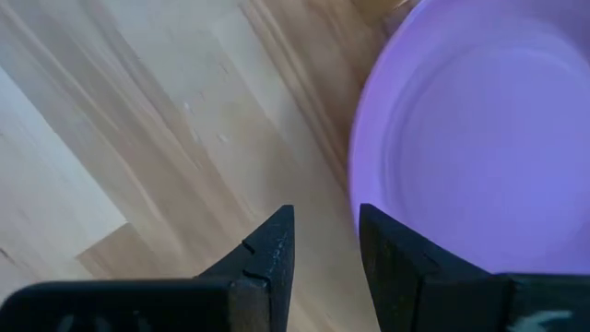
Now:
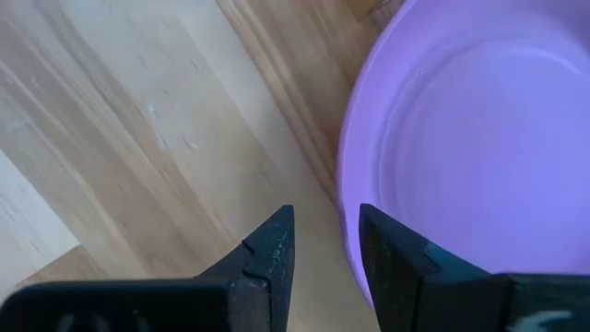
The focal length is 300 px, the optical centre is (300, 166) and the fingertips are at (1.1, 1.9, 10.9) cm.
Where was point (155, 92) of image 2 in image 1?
[190, 92]
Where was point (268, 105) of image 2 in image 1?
[288, 103]
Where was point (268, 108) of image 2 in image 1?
[288, 105]
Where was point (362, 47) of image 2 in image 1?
[372, 50]
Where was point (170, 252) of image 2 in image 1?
[204, 231]
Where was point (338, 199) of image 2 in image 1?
[349, 188]
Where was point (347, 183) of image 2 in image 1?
[357, 173]
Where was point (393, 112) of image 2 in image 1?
[398, 109]
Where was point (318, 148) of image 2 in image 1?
[332, 142]
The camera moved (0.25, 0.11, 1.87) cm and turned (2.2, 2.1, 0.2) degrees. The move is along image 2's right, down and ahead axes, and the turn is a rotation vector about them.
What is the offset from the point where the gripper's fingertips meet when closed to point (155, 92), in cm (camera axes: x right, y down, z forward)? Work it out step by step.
In image 1: (190, 92)
Lens distortion: small
Corrected for the turn = (190, 92) rotated by (-2.2, -2.1, -0.2) degrees = (178, 104)
Disparity in x = 178 - 155 = 23 px
Pixels from centre = 178 - 300 = -122 px
Depth = (focal length * move right - pixels from centre * move ahead) / disparity = (300 * 0.25 - (-122) * 1.87) / 23 = (75 - (-228.14)) / 23 = 303.14 / 23 = 13.2 cm
Right of the camera = (x - centre x) * depth / focal length = (155 - 300) * 13.2 / 300 = -6.4 cm
Down from the camera = (y - centre y) * depth / focal length = (92 - 166) * 13.2 / 300 = -3.3 cm
From the fingertips = (right, down, depth) - fingertips = (-6.4, -3.3, 13.2) - (1.1, 1.9, 10.9) = (-7.5, -5.2, 2.3) cm
Between the fingers? no
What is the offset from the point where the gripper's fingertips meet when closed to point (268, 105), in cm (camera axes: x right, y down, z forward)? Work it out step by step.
In image 1: (288, 103)
Lens distortion: small
Corrected for the turn = (288, 103) rotated by (-2.2, -2.1, -0.2) degrees = (277, 115)
Disparity in y = 115 - 105 = 10 px
Pixels from centre = 115 - 166 = -51 px
Depth = (focal length * move down - pixels from centre * move ahead) / disparity = (300 * 0.11 - (-51) * 1.87) / 10 = (33 - (-95.37)) / 10 = 128.37 / 10 = 12.8 cm
Right of the camera = (x - centre x) * depth / focal length = (268 - 300) * 12.8 / 300 = -1.4 cm
Down from the camera = (y - centre y) * depth / focal length = (105 - 166) * 12.8 / 300 = -2.6 cm
From the fingertips = (right, down, depth) - fingertips = (-1.4, -2.6, 12.8) - (1.1, 1.9, 10.9) = (-2.5, -4.5, 1.9) cm
Between the fingers? no
